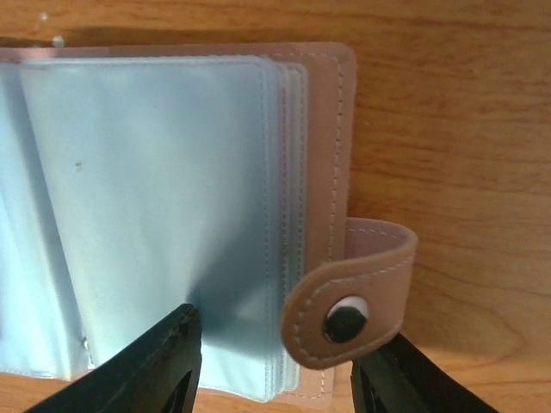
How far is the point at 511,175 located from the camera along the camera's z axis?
3.13 inches

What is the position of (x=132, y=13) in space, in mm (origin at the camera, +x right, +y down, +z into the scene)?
(-34, -46, 80)

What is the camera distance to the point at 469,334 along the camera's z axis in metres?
0.094

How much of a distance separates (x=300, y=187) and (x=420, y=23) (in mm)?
44

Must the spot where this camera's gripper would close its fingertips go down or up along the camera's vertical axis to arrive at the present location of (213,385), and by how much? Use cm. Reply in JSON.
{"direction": "down", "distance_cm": 2.1}

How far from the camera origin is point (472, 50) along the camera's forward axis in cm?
7.3

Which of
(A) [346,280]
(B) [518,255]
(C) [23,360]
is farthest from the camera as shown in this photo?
(C) [23,360]

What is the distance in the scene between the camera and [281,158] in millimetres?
75

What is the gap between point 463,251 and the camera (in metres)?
0.087

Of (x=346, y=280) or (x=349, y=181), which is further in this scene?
(x=349, y=181)

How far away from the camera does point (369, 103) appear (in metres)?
0.079

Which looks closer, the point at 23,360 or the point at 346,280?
the point at 346,280

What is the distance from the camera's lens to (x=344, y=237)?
0.277 ft

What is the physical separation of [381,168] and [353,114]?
0.015 meters

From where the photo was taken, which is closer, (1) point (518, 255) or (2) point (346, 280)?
(2) point (346, 280)

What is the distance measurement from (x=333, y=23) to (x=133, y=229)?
0.069m

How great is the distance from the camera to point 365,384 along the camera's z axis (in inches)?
3.18

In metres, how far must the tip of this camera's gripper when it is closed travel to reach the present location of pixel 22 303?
0.077

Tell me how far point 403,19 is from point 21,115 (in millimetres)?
92

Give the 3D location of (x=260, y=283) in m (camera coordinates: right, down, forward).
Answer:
(-0.004, 0.020, 0.085)

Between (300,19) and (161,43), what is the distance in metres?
0.034

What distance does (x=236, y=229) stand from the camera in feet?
0.266

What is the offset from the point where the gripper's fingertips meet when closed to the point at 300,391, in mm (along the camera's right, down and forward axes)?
(7, 28, 13)

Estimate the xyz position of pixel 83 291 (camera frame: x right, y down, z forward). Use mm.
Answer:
(-55, 25, 95)

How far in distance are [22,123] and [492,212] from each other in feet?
0.386

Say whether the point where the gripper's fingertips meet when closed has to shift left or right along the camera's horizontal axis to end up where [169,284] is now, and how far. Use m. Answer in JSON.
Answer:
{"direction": "left", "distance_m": 0.030}

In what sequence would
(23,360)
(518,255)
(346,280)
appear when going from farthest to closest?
(23,360) > (518,255) > (346,280)
